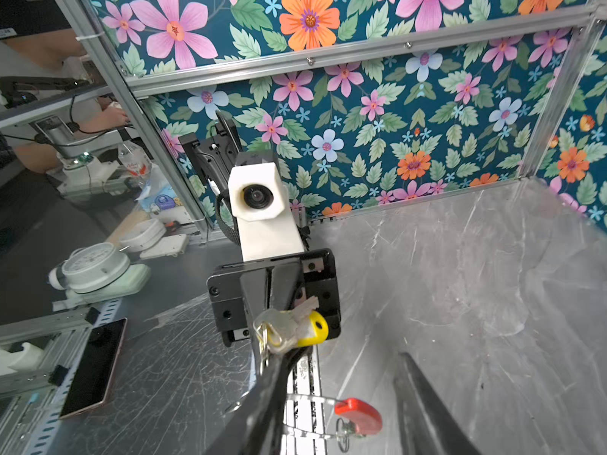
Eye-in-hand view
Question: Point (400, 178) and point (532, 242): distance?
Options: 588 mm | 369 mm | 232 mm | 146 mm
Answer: 369 mm

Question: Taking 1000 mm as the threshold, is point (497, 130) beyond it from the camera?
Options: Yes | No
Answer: No

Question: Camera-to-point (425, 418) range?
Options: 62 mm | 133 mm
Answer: 62 mm

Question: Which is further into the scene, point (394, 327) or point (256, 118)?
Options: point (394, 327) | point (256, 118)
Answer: point (256, 118)

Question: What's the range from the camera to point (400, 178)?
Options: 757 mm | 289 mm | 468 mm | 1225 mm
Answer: 757 mm

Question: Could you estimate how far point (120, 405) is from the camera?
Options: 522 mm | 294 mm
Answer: 522 mm

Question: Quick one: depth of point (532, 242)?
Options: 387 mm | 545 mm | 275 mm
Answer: 545 mm

